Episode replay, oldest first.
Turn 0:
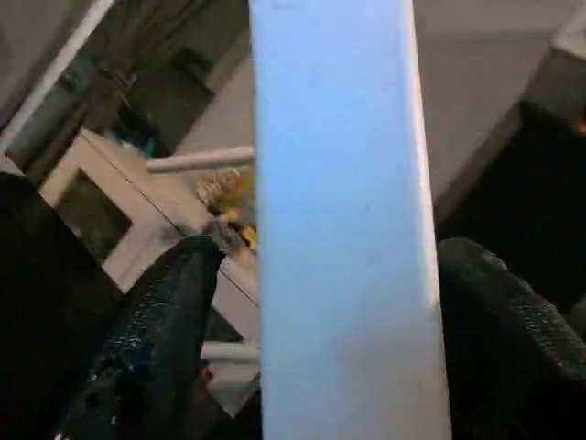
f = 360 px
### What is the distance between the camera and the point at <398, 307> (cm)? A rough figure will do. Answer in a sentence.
The picture puts the point at <398, 307> at a depth of 7 centimeters.

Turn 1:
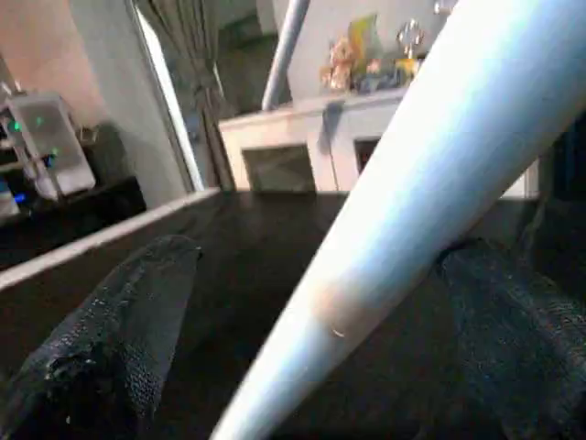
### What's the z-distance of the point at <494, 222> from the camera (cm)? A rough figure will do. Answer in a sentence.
The point at <494, 222> appears at a camera distance of 49 centimeters.

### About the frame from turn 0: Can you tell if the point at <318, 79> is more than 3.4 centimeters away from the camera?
Yes.

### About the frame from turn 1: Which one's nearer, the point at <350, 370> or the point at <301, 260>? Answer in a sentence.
Comparing the point at <350, 370> with the point at <301, 260>, the nearer to the camera is the point at <350, 370>.

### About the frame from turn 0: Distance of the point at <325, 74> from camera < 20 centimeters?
Yes.

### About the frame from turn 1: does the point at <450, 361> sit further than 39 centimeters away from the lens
No.

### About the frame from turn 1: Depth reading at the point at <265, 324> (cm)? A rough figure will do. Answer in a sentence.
The camera's distance to the point at <265, 324> comes out to 38 centimeters.

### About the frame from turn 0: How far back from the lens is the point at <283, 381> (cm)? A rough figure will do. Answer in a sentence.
The scene depth at the point at <283, 381> is 7 centimeters.

